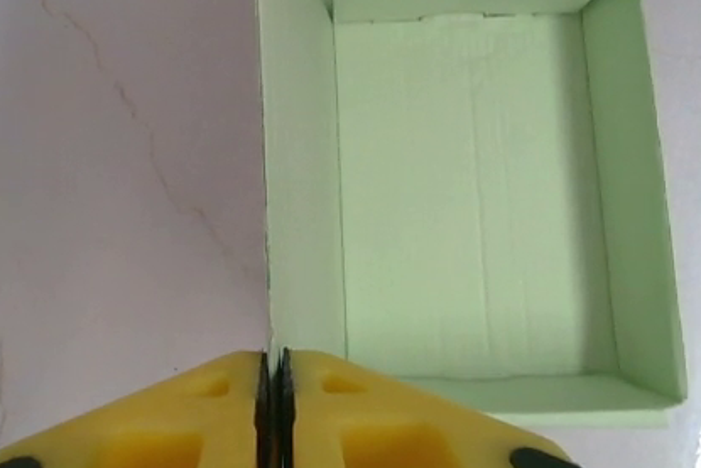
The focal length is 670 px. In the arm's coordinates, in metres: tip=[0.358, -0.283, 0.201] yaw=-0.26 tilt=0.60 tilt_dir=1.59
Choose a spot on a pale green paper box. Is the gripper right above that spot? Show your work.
Pale green paper box: at (465, 201)
Spot straight below the gripper: (359, 280)
Gap right in the image ≈ 0.042 m
Gap up in the image ≈ 0.030 m
Image right, in the arm's axes = (cos(yaw), sin(yaw)) = (cos(-0.26), sin(-0.26)) = (0.966, -0.257)
Image up, in the arm's axes = (-sin(yaw), cos(yaw)) = (0.257, 0.966)
Move = gap right × image right + gap up × image up = 0.042 × (0.966, -0.257) + 0.030 × (0.257, 0.966) = (0.048, 0.018) m
Goal = tip + move = (0.358, -0.283) + (0.048, 0.018) = (0.406, -0.265) m
Distance to move = √(0.048² + 0.018²) = 0.051 m
Lined up (within 0.02 m)? 0.051 ≥ 0.02, so no
